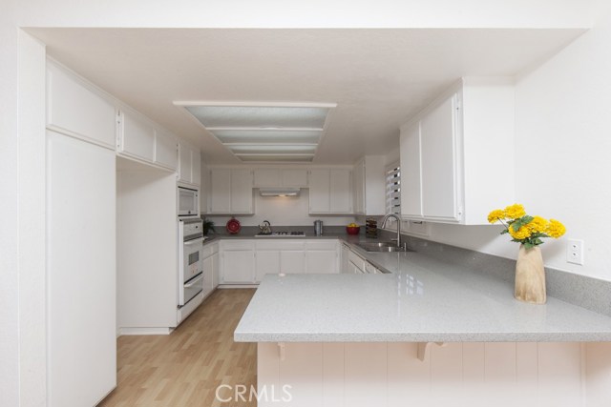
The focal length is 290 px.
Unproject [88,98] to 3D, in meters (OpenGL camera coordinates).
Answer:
(-1.32, 0.64, -1.76)

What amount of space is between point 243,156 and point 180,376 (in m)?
2.74

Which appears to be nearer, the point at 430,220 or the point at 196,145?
the point at 430,220

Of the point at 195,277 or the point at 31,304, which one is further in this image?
the point at 195,277

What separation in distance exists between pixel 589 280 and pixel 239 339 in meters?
1.49

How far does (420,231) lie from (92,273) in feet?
9.19

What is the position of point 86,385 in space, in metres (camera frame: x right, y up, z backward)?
(-1.33, -1.11, -1.75)

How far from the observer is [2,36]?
129 cm

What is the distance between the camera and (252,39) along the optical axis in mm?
1326

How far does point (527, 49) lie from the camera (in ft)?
4.63

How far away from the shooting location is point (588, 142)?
127 cm

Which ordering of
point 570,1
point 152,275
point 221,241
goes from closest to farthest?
point 570,1, point 152,275, point 221,241

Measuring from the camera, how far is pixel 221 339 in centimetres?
293

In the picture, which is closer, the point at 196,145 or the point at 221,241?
the point at 196,145

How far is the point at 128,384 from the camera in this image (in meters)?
2.19

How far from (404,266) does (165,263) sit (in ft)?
7.76

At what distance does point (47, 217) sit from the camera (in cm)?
146

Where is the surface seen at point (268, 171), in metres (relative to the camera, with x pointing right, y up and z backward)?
(-0.64, 0.57, -5.05)

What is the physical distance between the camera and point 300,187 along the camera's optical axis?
5.13 meters

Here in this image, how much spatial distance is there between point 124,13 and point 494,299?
2125 mm

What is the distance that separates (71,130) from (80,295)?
96 centimetres

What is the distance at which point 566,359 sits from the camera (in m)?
1.31

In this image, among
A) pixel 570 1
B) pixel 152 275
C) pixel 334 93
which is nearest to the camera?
pixel 570 1
